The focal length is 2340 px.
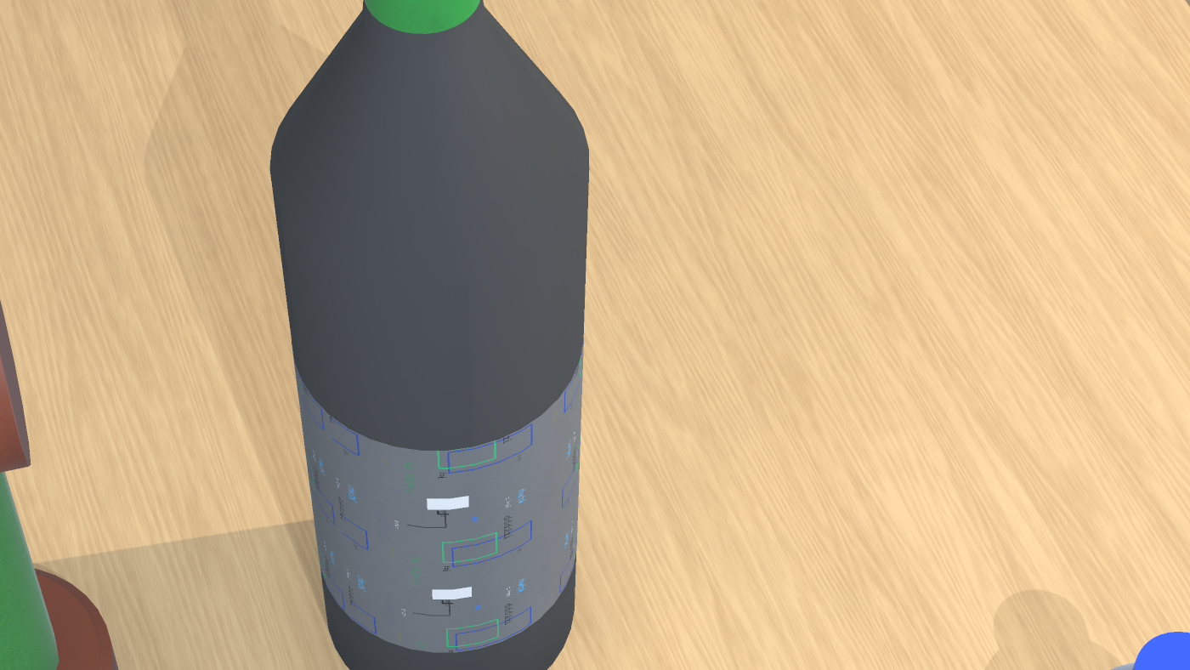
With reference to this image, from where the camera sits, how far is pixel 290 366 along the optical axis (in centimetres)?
89.0

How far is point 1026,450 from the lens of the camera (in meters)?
0.874

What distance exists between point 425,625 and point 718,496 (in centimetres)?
14.7

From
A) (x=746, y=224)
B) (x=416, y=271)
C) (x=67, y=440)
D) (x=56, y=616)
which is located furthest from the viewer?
(x=746, y=224)

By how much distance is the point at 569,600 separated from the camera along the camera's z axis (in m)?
0.803

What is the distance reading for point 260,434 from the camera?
2.855 ft

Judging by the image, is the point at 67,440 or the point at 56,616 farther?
the point at 67,440

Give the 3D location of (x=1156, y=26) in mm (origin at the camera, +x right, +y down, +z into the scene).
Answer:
(244, -134, 1015)

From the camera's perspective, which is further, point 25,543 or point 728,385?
point 728,385

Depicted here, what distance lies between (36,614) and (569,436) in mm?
179

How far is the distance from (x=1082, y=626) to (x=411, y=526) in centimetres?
26.0

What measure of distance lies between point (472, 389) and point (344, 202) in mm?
73

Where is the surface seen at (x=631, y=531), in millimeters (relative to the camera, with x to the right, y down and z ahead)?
(13, 71, 848)

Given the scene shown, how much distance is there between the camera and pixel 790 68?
99.4 centimetres

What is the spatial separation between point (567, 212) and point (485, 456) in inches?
3.57

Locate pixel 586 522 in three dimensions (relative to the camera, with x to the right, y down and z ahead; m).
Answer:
(-0.003, 0.068, 0.850)

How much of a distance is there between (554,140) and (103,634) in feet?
0.864

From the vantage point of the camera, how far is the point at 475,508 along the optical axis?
0.705 meters

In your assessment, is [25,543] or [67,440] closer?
[25,543]

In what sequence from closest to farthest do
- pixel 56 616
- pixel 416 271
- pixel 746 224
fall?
pixel 416 271 → pixel 56 616 → pixel 746 224

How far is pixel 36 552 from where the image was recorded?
0.836 metres

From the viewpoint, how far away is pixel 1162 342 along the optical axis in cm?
90.8

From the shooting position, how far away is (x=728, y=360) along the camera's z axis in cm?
89.7
